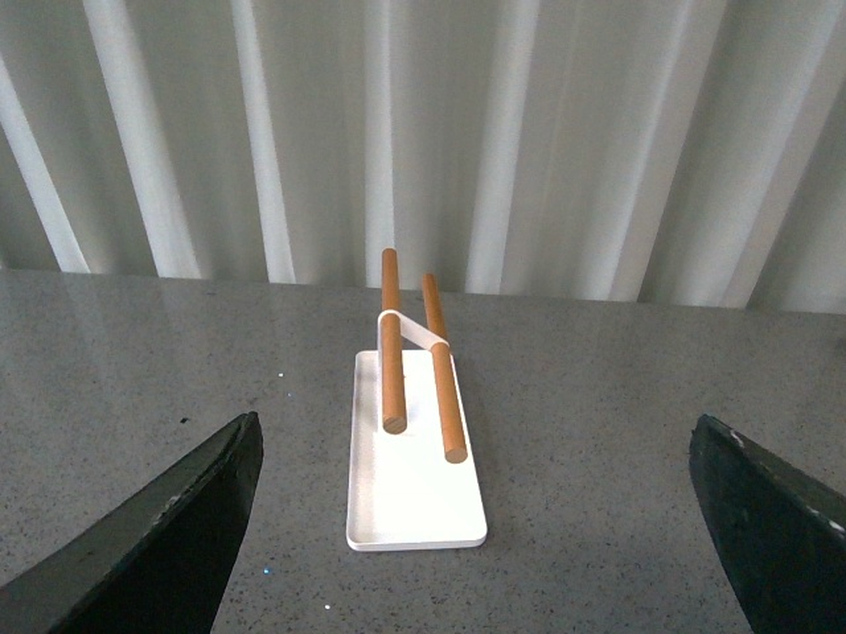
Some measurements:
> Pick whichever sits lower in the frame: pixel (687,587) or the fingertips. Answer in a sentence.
Pixel (687,587) is lower in the frame.
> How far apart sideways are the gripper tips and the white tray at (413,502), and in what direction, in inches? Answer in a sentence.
To be in line with the white tray at (413,502), the fingertips should slide 0.6 inches to the left.
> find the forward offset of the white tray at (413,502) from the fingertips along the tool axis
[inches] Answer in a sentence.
The gripper's remaining advance to be level with the white tray at (413,502) is 8.4 inches.
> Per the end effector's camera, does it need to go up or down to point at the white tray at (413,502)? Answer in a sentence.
Seen from the hand camera, aiming at the white tray at (413,502) calls for a shift down.
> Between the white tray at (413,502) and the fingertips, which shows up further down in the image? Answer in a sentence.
In the image, the white tray at (413,502) appears further down.
